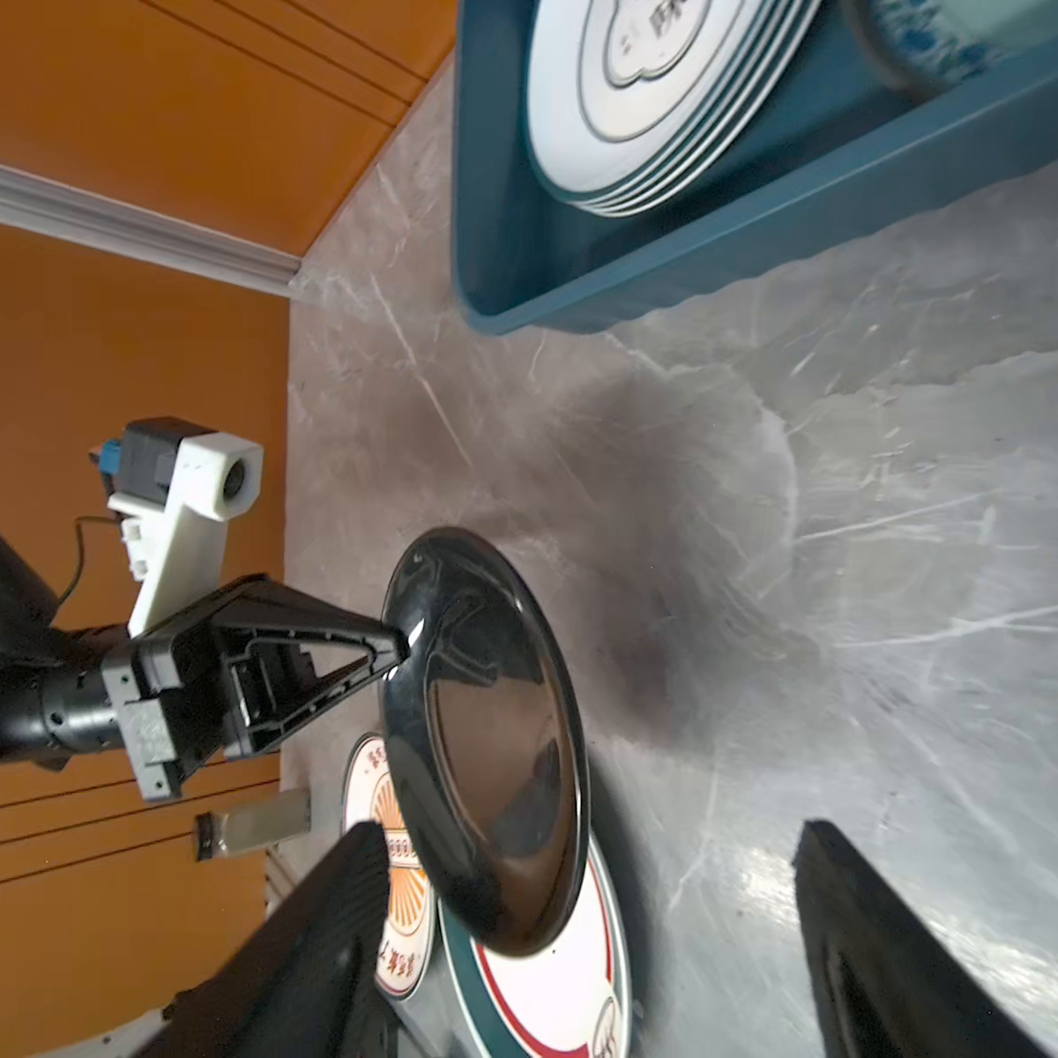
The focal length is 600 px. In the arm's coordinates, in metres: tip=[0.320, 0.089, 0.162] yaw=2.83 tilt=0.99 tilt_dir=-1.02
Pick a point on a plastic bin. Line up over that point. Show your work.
Plastic bin: at (840, 160)
Going straight down, the gripper lands at: (932, 711)
Gap right in the image ≈ 0.015 m, ignoring height (the point only appears left of the landing spot because of the viewpoint)
Gap up in the image ≈ 0.137 m
Image right, in the arm's axes = (cos(yaw), sin(yaw)) = (cos(2.83), sin(2.83)) = (-0.952, 0.307)
Image up, in the arm's axes = (-sin(yaw), cos(yaw)) = (-0.307, -0.952)
Move = gap right × image right + gap up × image up = 0.015 × (-0.952, 0.307) + 0.137 × (-0.307, -0.952) = (-0.056, -0.126) m
Goal = tip + move = (0.320, 0.089) + (-0.056, -0.126) = (0.264, -0.037) m
Length of the move = √((-0.056)² + (-0.126)²) = 0.138 m
Lined up already (within 0.02 m)? 0.138 ≥ 0.02, so no
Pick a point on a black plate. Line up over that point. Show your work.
Black plate: at (481, 711)
Going straight down, the gripper lands at: (932, 711)
Gap right in the image ≈ -0.146 m
Gap up in the image ≈ -0.010 m
Image right, in the arm's axes = (cos(yaw), sin(yaw)) = (cos(2.83), sin(2.83)) = (-0.952, 0.307)
Image up, in the arm's axes = (-sin(yaw), cos(yaw)) = (-0.307, -0.952)
Move = gap right × image right + gap up × image up = -0.146 × (-0.952, 0.307) + (-0.010) × (-0.307, -0.952) = (0.142, -0.035) m
Goal = tip + move = (0.320, 0.089) + (0.142, -0.035) = (0.462, 0.054) m
Length of the move = √(0.142² + (-0.035)²) = 0.146 m
Lined up already (within 0.02 m)? 0.146 ≥ 0.02, so no
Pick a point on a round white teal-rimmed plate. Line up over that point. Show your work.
Round white teal-rimmed plate: at (547, 1004)
Going straight down, the gripper lands at: (932, 711)
Gap right in the image ≈ -0.204 m
Gap up in the image ≈ -0.176 m
Image right, in the arm's axes = (cos(yaw), sin(yaw)) = (cos(2.83), sin(2.83)) = (-0.952, 0.307)
Image up, in the arm's axes = (-sin(yaw), cos(yaw)) = (-0.307, -0.952)
Move = gap right × image right + gap up × image up = -0.204 × (-0.952, 0.307) + (-0.176) × (-0.307, -0.952) = (0.248, 0.105) m
Goal = tip + move = (0.320, 0.089) + (0.248, 0.105) = (0.568, 0.194) m
Length of the move = √(0.248² + 0.105²) = 0.269 m
Lined up already (within 0.02 m)? 0.269 ≥ 0.02, so no
